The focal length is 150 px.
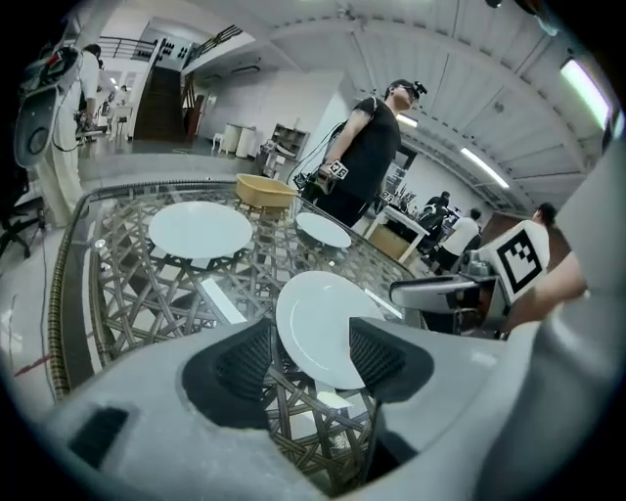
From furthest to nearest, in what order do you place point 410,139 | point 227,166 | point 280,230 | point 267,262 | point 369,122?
1. point 410,139
2. point 227,166
3. point 369,122
4. point 280,230
5. point 267,262

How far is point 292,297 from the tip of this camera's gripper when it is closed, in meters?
0.074

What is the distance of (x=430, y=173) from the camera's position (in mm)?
3571

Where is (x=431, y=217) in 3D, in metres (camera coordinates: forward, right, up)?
(1.700, 1.648, 0.402)

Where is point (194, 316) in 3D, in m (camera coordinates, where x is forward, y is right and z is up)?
(0.116, -0.119, -0.070)

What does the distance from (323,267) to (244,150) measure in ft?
12.784

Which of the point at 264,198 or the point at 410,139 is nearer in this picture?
the point at 264,198

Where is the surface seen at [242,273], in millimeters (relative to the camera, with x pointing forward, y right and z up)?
(187, -96, -36)

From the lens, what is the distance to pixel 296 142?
8.586 feet

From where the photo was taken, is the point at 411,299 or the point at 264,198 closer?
the point at 411,299

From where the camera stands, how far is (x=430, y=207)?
237.5 cm

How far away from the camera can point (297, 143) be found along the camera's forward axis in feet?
8.597

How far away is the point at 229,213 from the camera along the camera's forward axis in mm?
247

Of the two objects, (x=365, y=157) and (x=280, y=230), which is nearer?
(x=280, y=230)

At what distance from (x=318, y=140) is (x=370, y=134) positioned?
2517mm

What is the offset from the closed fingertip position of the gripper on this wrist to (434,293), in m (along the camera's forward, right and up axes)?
(0.018, 0.123, 0.004)

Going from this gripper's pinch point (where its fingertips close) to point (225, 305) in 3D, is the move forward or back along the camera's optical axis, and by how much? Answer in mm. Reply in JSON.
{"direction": "forward", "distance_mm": 33}

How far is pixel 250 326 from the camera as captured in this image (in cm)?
7.3

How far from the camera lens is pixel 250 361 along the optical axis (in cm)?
6.5

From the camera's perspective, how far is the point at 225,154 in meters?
2.651

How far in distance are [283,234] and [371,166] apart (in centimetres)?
77.8

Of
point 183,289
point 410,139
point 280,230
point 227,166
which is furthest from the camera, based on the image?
point 410,139

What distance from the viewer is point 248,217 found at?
0.995 ft

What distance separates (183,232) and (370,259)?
0.410m

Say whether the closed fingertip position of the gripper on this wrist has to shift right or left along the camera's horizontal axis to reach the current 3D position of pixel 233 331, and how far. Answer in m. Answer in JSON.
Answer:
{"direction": "left", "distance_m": 0.049}

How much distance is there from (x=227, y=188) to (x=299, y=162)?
2.766 metres

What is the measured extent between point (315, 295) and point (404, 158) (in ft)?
17.801
